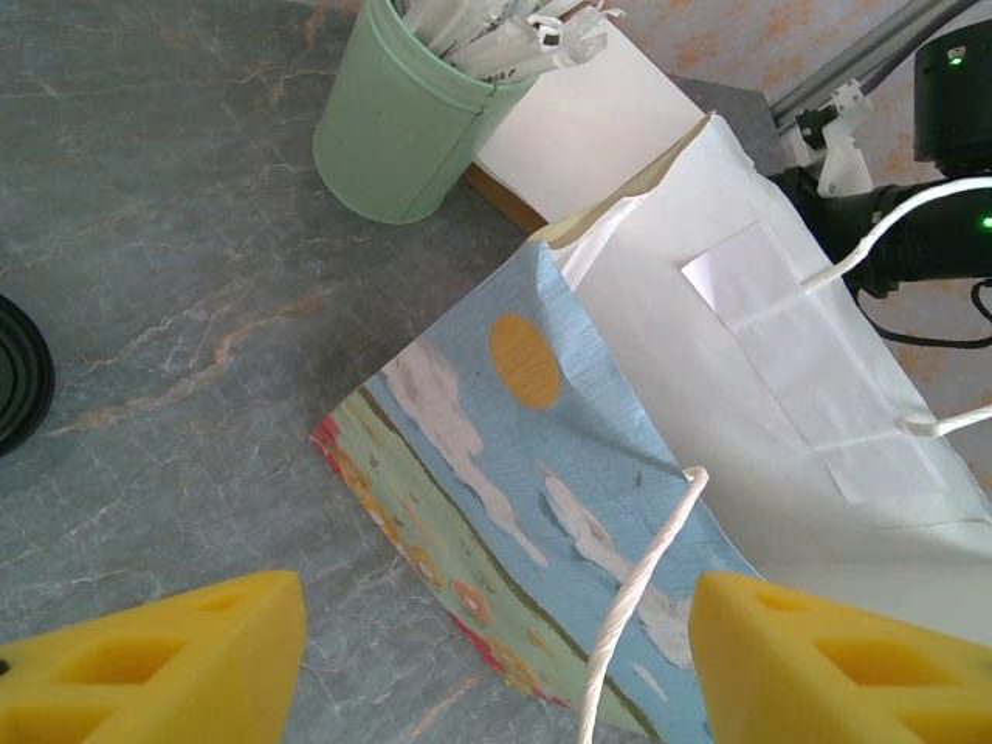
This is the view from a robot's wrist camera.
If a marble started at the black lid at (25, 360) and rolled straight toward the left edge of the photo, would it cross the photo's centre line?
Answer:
No
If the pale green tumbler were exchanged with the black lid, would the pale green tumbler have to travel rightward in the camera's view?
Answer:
No
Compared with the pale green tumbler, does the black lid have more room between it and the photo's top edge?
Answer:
Yes
